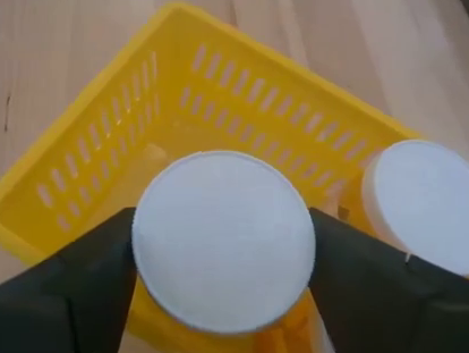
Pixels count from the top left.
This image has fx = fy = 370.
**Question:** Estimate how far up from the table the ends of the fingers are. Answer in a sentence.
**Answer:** The tips are 2.1 inches up.

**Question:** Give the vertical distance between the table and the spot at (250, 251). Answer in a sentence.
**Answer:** It's 2.9 inches up.

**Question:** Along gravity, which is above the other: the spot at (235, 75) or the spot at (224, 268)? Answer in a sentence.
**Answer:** It's the spot at (224, 268).

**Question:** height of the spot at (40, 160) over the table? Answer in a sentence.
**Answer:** Its height is 2.0 inches.

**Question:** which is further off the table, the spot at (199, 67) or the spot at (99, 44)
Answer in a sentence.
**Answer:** It's the spot at (199, 67).

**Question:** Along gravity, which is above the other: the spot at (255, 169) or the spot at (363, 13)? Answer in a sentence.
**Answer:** It's the spot at (255, 169).

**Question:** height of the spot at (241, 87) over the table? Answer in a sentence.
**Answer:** It's 1.5 inches up.

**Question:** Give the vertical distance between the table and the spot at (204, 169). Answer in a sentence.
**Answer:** It's 2.9 inches up.

